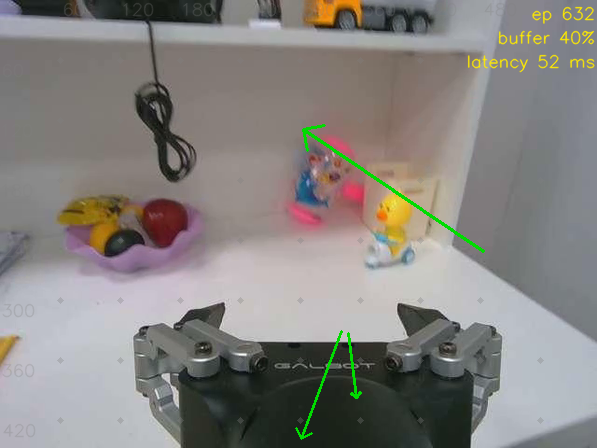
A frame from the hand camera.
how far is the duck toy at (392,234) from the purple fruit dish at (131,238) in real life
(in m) Approximately 0.410 metres.
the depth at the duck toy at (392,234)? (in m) 0.586 metres.
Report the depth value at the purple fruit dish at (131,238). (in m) Depth: 0.564 metres.
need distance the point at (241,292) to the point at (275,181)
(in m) 0.312 metres or so.
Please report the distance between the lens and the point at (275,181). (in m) Approximately 0.774 metres.
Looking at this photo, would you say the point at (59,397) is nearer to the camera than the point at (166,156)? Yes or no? yes
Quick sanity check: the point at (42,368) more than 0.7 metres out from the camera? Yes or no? no
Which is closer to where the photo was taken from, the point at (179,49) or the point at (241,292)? The point at (241,292), it seems.
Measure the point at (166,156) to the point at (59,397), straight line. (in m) Roughly 0.285 metres in a straight line.
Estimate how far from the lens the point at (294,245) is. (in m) It's 0.666 metres away.
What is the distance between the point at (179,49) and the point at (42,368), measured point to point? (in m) Best guess: 0.519 metres.
